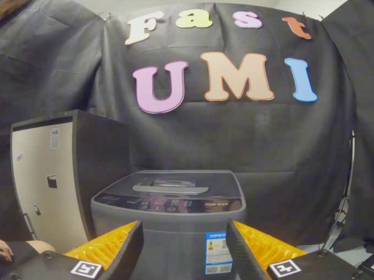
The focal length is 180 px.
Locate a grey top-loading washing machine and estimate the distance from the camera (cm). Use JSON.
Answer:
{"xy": [170, 233], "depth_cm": 31.1}

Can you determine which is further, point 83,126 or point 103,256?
point 83,126

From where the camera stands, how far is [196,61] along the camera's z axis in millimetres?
776

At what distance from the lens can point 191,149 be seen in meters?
0.769

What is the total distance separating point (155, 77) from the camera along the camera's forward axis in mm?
810

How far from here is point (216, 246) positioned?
1.008 feet

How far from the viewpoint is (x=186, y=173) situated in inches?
26.27

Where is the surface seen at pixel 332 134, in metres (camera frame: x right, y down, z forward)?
(0.730, -0.051, 0.683)

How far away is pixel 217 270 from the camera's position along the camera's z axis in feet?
1.010

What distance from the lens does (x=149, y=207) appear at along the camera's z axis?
0.352 meters

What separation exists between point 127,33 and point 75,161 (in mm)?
967

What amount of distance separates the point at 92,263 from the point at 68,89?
99.3cm

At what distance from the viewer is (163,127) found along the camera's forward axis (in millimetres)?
797

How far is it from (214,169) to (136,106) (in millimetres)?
495

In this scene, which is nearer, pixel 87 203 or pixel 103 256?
pixel 103 256

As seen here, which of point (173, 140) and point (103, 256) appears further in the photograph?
point (173, 140)

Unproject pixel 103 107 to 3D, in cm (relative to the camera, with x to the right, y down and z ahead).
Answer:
(-44.5, -20.5, 87.5)

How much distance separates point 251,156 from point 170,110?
0.424 metres
